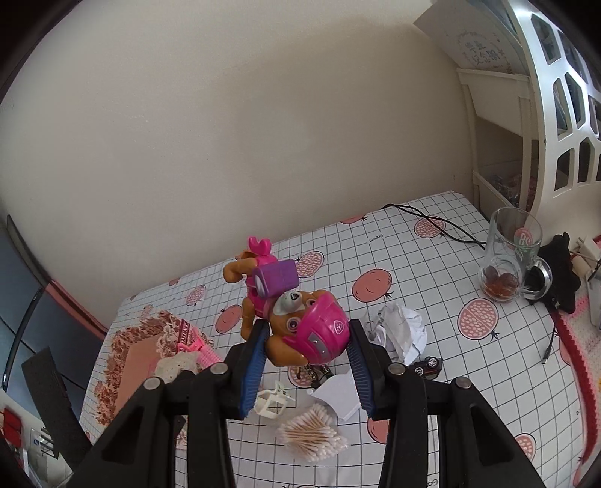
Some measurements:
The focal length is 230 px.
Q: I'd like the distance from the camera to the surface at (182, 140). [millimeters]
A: ~446 millimeters.
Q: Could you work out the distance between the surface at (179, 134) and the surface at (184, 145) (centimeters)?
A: ~3.2 centimeters.
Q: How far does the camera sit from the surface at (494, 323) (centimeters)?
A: ~23.5 centimeters.
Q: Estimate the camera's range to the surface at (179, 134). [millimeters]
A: ~433 millimeters.
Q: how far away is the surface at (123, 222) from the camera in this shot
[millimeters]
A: ~604 millimeters.
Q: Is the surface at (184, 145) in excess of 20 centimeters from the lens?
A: Yes.
